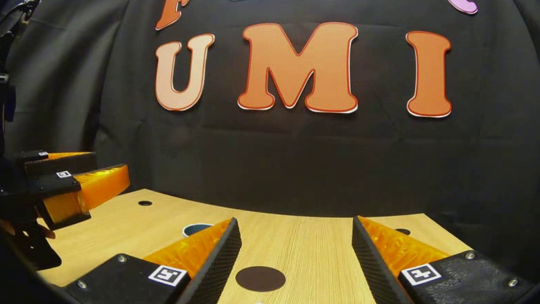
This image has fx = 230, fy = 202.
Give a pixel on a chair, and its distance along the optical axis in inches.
Can't see any chair
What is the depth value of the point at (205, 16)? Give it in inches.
26.8
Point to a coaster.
(260, 278)
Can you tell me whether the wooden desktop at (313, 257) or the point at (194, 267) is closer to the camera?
point at (194, 267)
